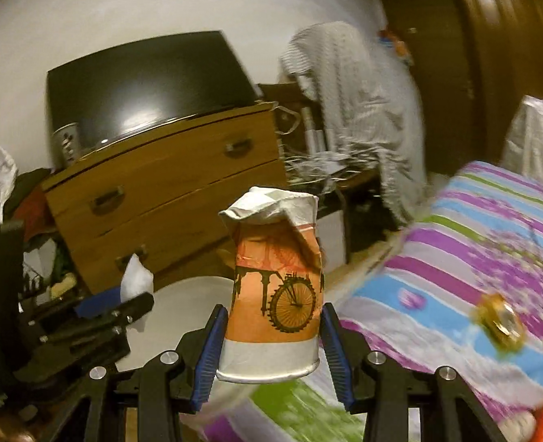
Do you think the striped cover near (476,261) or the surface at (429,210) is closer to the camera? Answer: Of the striped cover near (476,261) and the surface at (429,210), the one in front from the camera's view is the striped cover near (476,261).
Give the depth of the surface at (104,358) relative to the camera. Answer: Along the camera's viewing axis, the surface at (104,358) is 109 mm out.
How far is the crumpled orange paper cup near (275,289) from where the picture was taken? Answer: From the lens, the crumpled orange paper cup near (275,289) is about 108 mm away.
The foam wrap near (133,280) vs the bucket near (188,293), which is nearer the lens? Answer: Between the foam wrap near (133,280) and the bucket near (188,293), the one closer to the camera is the foam wrap.
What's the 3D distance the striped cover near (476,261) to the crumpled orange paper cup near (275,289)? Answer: The distance from the striped cover near (476,261) to the crumpled orange paper cup near (275,289) is 487 mm.
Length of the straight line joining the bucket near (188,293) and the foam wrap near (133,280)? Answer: The foam wrap near (133,280) lies at a distance from the bucket near (188,293) of about 270 mm.
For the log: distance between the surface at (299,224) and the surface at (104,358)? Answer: distance from the surface at (299,224) to the surface at (104,358) is roughly 139 mm
